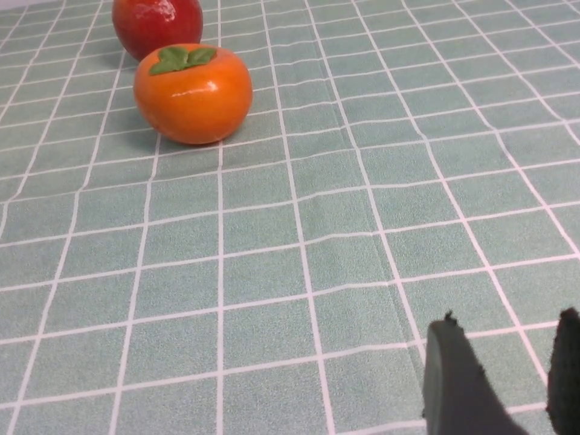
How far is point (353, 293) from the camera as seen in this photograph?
284 millimetres

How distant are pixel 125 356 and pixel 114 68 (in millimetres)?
344

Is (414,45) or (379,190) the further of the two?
(414,45)

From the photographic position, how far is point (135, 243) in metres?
0.335

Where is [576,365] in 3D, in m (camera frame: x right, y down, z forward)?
(0.050, 0.026, 0.096)

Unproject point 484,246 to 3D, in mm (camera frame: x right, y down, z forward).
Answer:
(106, 16, 299)

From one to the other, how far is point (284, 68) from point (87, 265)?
259mm

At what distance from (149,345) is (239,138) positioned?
0.189m

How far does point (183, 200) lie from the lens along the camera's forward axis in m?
0.360

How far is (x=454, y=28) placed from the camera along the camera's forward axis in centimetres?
51.3

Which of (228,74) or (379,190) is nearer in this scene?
(379,190)

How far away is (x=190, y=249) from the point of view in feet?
1.068

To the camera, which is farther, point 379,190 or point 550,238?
point 379,190

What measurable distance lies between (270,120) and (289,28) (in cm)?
17.2

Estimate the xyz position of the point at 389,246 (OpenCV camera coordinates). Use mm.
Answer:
(56, 16, 308)

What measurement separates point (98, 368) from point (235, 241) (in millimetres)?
103

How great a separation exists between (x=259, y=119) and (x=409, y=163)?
0.422 ft

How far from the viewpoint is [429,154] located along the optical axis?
368 millimetres

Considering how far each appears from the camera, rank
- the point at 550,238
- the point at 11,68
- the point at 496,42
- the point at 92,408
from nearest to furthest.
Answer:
1. the point at 92,408
2. the point at 550,238
3. the point at 496,42
4. the point at 11,68

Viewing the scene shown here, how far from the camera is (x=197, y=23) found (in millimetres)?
502

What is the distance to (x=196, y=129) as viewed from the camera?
1.265 feet

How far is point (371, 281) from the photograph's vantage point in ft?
0.948

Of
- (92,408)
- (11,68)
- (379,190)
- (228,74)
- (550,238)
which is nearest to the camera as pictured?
(92,408)
